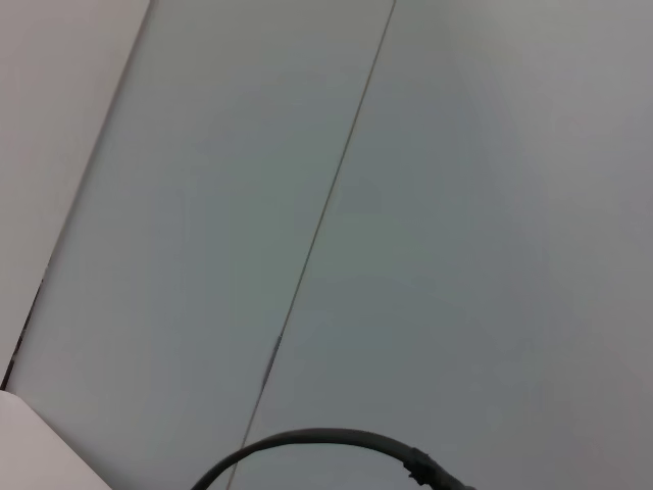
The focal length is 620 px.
(1) Which object lies further away from the lens, the spot at pixel (x=54, y=118) or the spot at pixel (x=231, y=343)?
[A] the spot at pixel (x=231, y=343)
[B] the spot at pixel (x=54, y=118)
Solution: B
(2) Which is closer: the spot at pixel (x=412, y=236), the spot at pixel (x=135, y=191)?
[A] the spot at pixel (x=412, y=236)
[B] the spot at pixel (x=135, y=191)
Solution: A
(3) Would the spot at pixel (x=117, y=34) be farther from the viewpoint than the spot at pixel (x=123, y=431)?
[A] Yes
[B] No
Solution: A
(4) Estimate the camera's range to the spot at pixel (x=91, y=150).
[A] 68.5 inches
[B] 150.4 inches
[C] 14.2 inches
[D] 31.2 inches
Solution: D
(5) Can you measure the spot at pixel (x=54, y=118) to the spot at pixel (x=231, y=343)?
[A] 15.1 inches
[B] 32.4 inches
Solution: A
(6) I'm wondering how far the spot at pixel (x=117, y=34) is from the spot at pixel (x=135, y=191).
[A] 12.4 inches
[B] 27.4 inches
[C] 18.4 inches
[D] 8.3 inches
Solution: D
(7) Distance of the spot at pixel (x=412, y=236) relative to the spot at pixel (x=91, y=150)?
[A] 31.2 inches
[B] 19.4 inches
[C] 50.1 inches
[D] 12.1 inches
Solution: B
